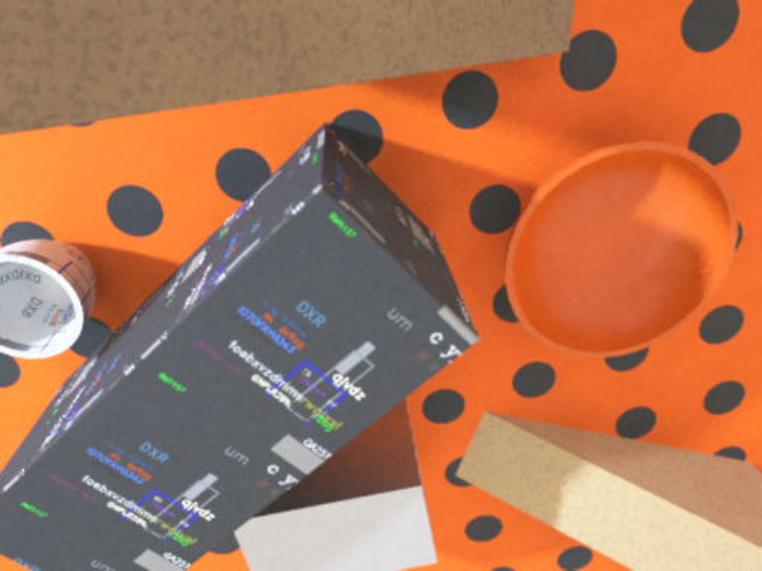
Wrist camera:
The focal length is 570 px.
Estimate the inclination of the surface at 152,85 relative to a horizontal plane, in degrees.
42°
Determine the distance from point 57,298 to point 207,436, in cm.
12 centimetres
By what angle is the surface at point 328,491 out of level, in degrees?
90°
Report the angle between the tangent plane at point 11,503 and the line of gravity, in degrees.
90°
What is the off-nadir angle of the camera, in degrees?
27°
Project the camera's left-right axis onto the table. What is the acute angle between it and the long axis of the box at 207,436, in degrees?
43°
